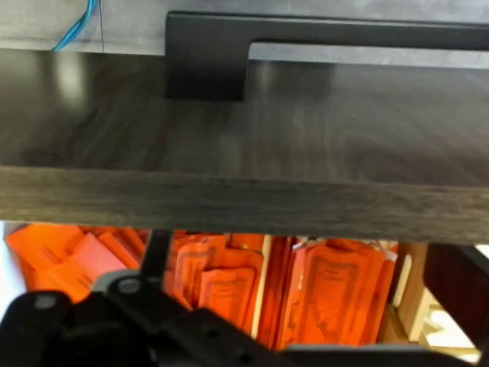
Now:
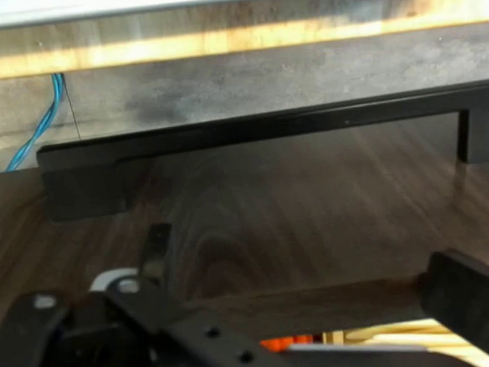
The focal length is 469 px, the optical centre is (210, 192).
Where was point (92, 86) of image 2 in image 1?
[127, 5]
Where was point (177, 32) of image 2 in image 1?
out of view
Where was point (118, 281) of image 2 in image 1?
on the gripper
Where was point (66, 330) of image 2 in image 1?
on the gripper
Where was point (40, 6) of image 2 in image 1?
out of view
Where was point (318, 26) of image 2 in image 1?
out of view
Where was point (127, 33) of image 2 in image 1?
out of view
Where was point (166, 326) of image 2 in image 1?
on the gripper
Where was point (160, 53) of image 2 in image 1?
out of view
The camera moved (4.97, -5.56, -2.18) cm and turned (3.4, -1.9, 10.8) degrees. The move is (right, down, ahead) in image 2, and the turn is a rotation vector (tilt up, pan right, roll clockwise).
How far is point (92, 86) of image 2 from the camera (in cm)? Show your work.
Match in image 1: (127, 5)
Lens distortion: small
Without the rotation = (127, 5) rotated by (-3.4, 1.9, -10.8) degrees = (114, 54)
Disparity in y = 54 − 86 = -32 px
Pixels from centre = 54 − 192 = -138 px
Depth = (focal length × move down − pixels from centre × move ahead) / disparity = (469 × (-5.56) − (-138) × (-2.18)) / (-32) = (-2607.64 − 300.84) / (-32) = -2908.48 / (-32) = 90.9 cm
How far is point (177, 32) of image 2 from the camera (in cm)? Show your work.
Match in image 1: out of view, so can't triangulate
Depth ≈ 18.7 cm
